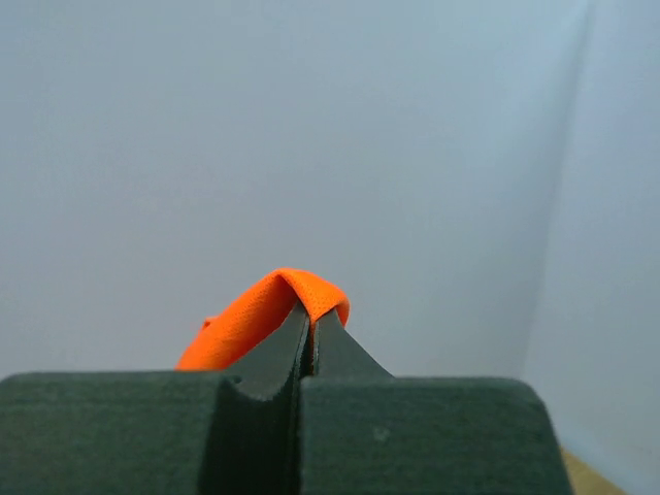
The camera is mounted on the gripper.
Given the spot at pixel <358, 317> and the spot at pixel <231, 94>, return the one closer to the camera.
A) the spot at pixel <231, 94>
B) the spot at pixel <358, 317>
A
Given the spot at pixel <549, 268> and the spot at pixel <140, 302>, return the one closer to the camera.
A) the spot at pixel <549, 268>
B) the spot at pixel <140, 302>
B
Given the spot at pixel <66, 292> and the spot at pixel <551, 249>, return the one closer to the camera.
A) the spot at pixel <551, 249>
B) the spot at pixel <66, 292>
B
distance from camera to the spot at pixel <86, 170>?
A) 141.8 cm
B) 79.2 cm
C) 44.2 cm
C
